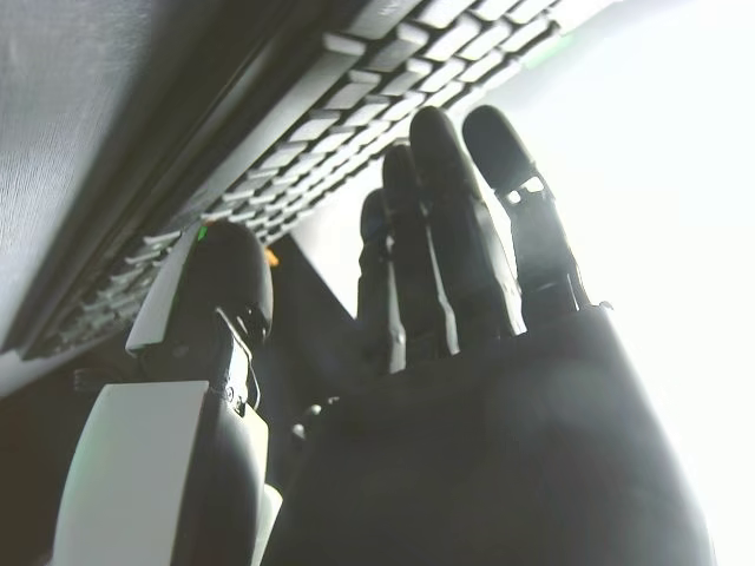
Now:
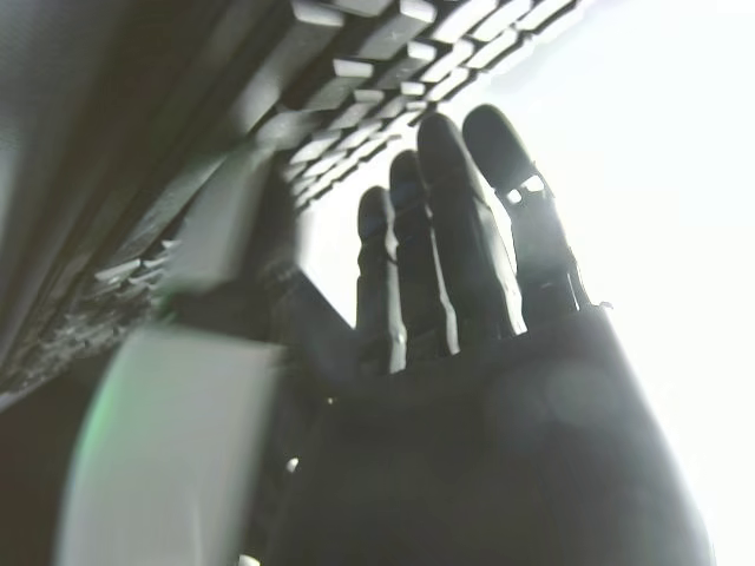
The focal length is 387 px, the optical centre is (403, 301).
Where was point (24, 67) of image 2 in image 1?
[131, 65]
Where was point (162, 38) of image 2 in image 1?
[228, 49]
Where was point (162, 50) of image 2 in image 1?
[227, 58]
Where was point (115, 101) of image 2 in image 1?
[186, 94]
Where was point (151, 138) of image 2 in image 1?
[209, 122]
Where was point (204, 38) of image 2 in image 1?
[258, 51]
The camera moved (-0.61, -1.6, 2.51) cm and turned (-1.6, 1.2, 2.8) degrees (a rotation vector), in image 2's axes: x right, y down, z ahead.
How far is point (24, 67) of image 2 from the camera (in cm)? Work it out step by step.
Same point in image 1: (131, 65)
Lens distortion: too large to triangulate
Depth by eye: about 6.0 cm
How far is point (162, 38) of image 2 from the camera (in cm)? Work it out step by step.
Same point in image 1: (228, 49)
Lens distortion: small
Corrected for the turn = (228, 49) rotated by (1.6, -1.2, -2.8) degrees = (202, 40)
Shift in x = 202 - 162 = 40 px
Pixels from centre = 202 - 403 = -201 px
Depth = (focal length * move right - pixels from centre * move ahead) / shift = (387 * (-0.61) - (-201) * 2.51) / 40 = (-236.07 - (-504.51)) / 40 = 268.44 / 40 = 6.7 cm
